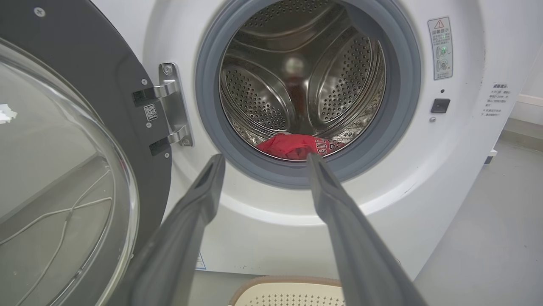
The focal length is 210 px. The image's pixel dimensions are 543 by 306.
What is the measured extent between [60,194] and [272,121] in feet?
2.016

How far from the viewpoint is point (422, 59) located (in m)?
0.284

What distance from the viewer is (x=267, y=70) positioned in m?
0.671

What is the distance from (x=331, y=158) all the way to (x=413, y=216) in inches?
7.43

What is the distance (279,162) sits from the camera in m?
0.466

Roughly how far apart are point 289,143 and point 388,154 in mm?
192

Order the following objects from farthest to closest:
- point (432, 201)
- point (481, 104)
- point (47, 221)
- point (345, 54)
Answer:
point (345, 54) → point (432, 201) → point (481, 104) → point (47, 221)

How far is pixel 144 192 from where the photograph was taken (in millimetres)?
301

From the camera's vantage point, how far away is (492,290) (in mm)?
500

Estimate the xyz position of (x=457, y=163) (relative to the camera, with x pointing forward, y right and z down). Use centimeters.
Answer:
(33.4, 30.6, 2.6)

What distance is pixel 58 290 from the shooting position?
22.8 cm

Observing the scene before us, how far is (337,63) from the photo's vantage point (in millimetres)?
651

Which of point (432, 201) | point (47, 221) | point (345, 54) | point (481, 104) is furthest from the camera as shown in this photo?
point (345, 54)

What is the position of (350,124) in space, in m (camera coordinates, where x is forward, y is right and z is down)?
(0.700, 0.268, -0.077)

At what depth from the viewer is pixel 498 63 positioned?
257 mm

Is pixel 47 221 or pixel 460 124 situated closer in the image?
pixel 47 221

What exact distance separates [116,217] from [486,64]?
1.645 ft

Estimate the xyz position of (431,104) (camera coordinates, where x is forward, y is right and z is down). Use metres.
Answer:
(0.311, 0.244, -0.066)

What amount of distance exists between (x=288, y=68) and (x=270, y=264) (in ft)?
1.839

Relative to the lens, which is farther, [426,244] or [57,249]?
[426,244]

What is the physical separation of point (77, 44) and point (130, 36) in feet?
0.319

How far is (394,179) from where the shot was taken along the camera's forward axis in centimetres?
38.3

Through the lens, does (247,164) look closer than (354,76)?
Yes
